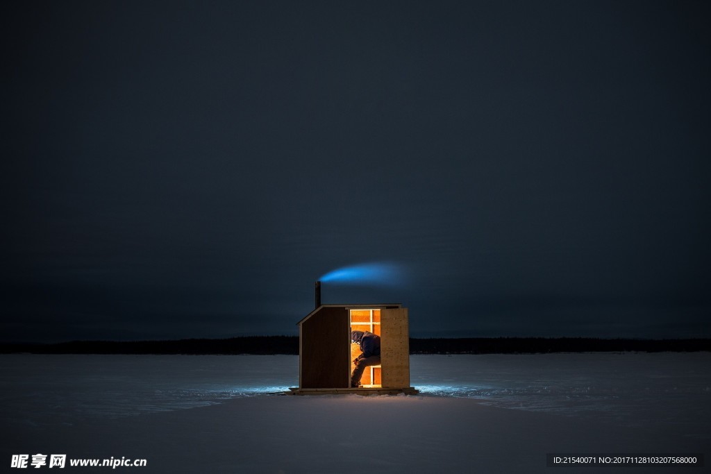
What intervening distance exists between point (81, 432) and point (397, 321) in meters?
11.1

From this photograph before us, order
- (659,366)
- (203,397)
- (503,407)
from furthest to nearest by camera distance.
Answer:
(659,366) > (203,397) > (503,407)

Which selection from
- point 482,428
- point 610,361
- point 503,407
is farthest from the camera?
point 610,361

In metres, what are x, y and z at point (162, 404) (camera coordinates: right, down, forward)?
(-5.53, 4.80, 20.28)

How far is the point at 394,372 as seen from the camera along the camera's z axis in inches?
894

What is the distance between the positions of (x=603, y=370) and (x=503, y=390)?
18078 millimetres

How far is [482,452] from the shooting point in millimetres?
11547

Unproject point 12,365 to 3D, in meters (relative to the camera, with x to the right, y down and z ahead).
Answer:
(-25.85, 9.67, 53.41)

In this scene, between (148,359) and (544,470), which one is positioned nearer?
(544,470)

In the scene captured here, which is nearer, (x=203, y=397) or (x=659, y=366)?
(x=203, y=397)

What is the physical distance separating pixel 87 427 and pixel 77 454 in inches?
140

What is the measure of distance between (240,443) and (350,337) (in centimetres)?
1067

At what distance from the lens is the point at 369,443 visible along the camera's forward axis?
1252 centimetres

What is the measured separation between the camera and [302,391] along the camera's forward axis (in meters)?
22.7

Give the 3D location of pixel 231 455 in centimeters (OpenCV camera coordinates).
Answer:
(-200, 353, 1144)

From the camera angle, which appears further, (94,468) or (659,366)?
(659,366)

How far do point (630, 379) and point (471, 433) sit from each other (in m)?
20.8

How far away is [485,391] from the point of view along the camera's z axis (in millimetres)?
25406

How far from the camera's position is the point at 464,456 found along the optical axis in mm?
11172

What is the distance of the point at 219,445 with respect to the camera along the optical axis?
12.5 m

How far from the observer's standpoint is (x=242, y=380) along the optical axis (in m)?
32.9

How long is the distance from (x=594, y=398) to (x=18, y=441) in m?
16.1

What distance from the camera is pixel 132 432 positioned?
46.7ft
